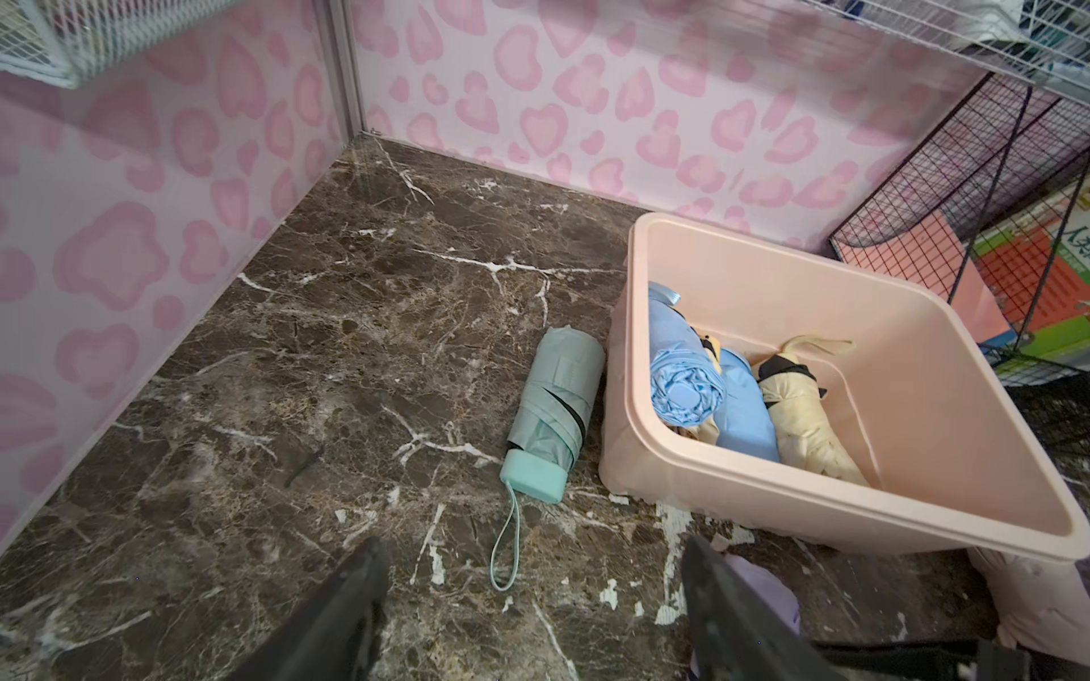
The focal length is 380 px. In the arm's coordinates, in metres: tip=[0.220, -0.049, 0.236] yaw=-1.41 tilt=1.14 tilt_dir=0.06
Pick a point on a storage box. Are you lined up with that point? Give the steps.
Storage box: pixel (933, 431)
Going straight down, the gripper lands at: (461, 620)
Error right in the image ≈ 0.361 m
Error up in the image ≈ 0.118 m
Image right, in the arm's axes = (cos(yaw), sin(yaw)) = (cos(-1.41), sin(-1.41)) = (0.160, -0.987)
Image up, in the arm's axes = (-sin(yaw), cos(yaw)) = (0.987, 0.160)
Move = error right × image right + error up × image up = 0.361 × (0.160, -0.987) + 0.118 × (0.987, 0.160) = (0.174, -0.337) m
New position = tip + move = (0.220, -0.049) + (0.174, -0.337) = (0.394, -0.386) m
Distance to move = √(0.174² + (-0.337)²) = 0.379 m
Lined up (within 0.02 m)? 0.379 ≥ 0.02, so no
